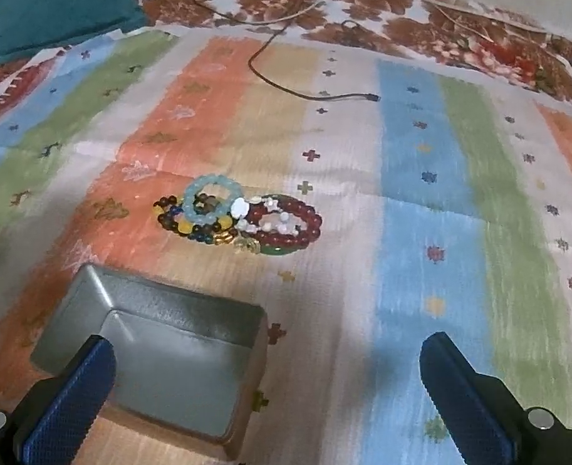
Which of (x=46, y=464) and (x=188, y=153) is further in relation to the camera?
(x=188, y=153)

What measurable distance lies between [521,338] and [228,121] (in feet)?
1.41

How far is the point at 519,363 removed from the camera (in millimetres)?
288

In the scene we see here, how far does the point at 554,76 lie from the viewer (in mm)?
695

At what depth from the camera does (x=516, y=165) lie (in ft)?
1.58

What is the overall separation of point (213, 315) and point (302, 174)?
0.22 meters

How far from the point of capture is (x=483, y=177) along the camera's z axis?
451mm

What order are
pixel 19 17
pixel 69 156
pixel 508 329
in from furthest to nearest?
pixel 19 17
pixel 69 156
pixel 508 329

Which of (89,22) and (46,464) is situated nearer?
(46,464)

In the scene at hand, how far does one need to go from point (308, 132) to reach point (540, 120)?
47.4 cm

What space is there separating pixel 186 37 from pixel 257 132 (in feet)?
1.18

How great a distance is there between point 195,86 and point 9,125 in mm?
311

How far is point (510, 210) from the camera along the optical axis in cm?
41.4

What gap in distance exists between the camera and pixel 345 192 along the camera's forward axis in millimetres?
407

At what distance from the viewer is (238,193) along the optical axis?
0.40 meters

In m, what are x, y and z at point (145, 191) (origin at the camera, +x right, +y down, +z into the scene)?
(-0.152, -0.045, 0.397)

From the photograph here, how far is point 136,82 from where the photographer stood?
1.823ft

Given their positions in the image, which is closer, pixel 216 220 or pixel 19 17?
pixel 216 220

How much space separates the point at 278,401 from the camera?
0.26m

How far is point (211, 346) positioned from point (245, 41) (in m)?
0.59

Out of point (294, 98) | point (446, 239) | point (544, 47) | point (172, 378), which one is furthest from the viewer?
point (544, 47)

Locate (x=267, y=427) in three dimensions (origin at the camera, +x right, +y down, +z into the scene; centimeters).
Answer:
(-1.2, 13.7, 24.7)

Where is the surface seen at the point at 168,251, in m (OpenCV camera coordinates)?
(-0.109, 0.018, 0.347)
